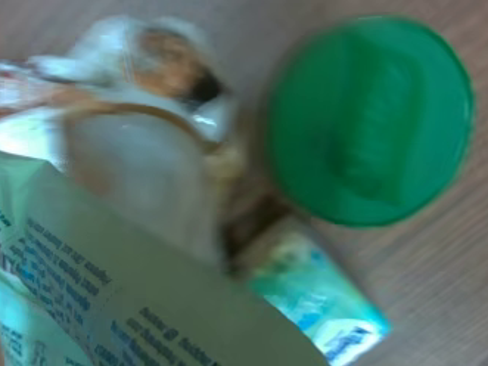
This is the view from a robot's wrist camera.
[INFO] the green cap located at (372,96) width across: 0.064 metres
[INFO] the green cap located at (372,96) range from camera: 0.148 metres
